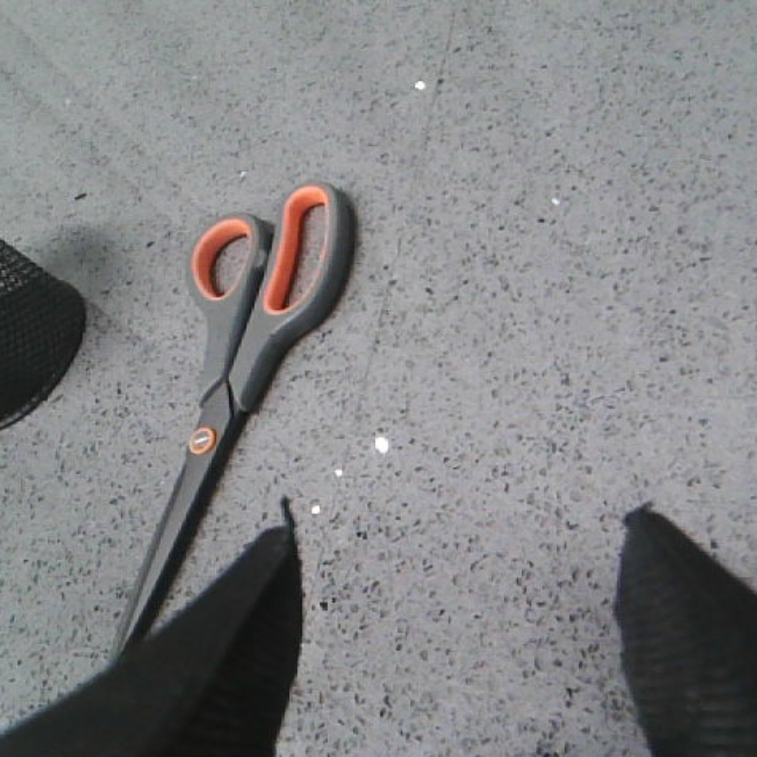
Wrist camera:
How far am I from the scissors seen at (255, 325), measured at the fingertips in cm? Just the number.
21.2

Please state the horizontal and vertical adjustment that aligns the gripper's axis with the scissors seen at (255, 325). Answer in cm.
left 8.0, then down 2.2

